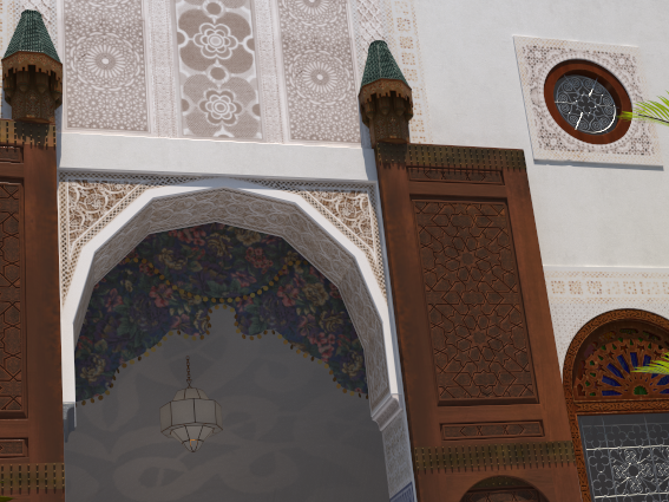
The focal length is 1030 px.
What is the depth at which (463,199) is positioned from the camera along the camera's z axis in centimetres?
378

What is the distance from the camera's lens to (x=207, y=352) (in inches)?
229

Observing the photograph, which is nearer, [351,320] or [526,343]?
[526,343]

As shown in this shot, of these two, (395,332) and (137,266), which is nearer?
(395,332)

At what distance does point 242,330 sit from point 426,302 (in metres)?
0.68

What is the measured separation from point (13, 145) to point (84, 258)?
413mm

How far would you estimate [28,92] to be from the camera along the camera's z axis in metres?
3.53

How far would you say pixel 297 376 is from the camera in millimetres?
5872

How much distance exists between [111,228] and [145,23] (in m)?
0.81

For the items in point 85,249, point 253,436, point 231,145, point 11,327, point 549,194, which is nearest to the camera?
point 11,327

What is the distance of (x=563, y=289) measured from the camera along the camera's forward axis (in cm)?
378

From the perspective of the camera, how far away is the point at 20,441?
3047 mm

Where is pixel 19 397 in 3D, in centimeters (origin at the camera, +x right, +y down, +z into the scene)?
(-93, 44, 310)

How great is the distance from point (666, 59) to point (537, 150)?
0.82 m

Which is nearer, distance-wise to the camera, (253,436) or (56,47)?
(56,47)

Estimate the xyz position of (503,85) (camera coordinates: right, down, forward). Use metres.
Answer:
(0.66, -0.64, 4.12)

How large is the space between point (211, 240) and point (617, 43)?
1880mm

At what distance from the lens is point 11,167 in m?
3.41

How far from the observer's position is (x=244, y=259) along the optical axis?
384 centimetres

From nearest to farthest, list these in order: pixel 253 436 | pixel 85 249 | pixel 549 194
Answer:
1. pixel 85 249
2. pixel 549 194
3. pixel 253 436

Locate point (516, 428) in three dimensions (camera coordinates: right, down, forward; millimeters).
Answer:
(614, 595, 3426)

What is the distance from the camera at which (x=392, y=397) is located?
135 inches

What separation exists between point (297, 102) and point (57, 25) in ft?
2.78
